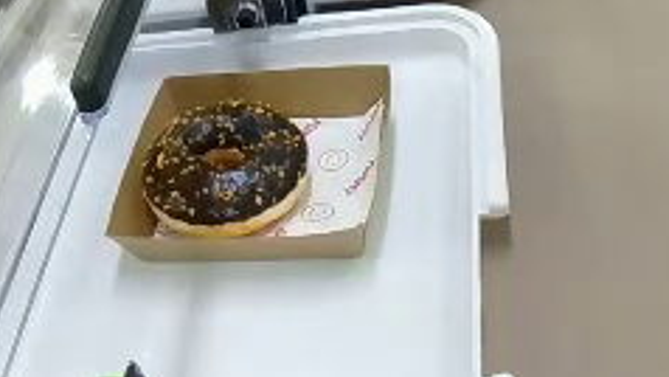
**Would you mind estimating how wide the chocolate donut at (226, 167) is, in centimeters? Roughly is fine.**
Roughly 9 cm.

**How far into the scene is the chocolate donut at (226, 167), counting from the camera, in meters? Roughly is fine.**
Roughly 0.55 m.

